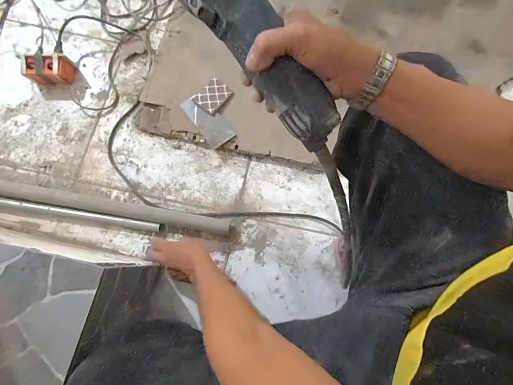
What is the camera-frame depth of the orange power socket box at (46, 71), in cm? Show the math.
Edge pixels: (20, 69), (78, 69)
Real size parallel to the image plane ≈ 14.8 cm
Size in the image = 78 - 20 = 58 px
Focal length ≈ 290 px
Distance from the camera = focal length · real size / size in the image = 290 · 14.8 / 58 = 74.0 cm
